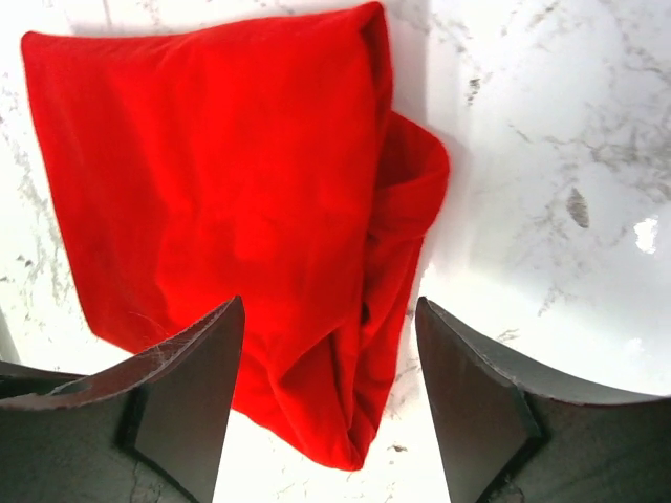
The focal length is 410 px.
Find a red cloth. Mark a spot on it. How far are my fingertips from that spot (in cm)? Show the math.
Where the fingertips would meet: at (328, 310), depth: about 14.9 cm
Red cloth: at (226, 161), depth: about 18.5 cm
Ahead = object depth - fingertip depth = 18.5 - 14.9 = 3.6 cm
Right of the fingertips: about -4.6 cm
Down from the fingertips: about -6.2 cm
Distance = sqrt(ahead^2 + right^2 + down^2) = sqrt(3.6^2 + (-4.6)^2 + (-6.2)^2) = 8.5 cm
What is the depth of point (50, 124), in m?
0.254
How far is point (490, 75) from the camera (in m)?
0.142
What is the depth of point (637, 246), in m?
0.134
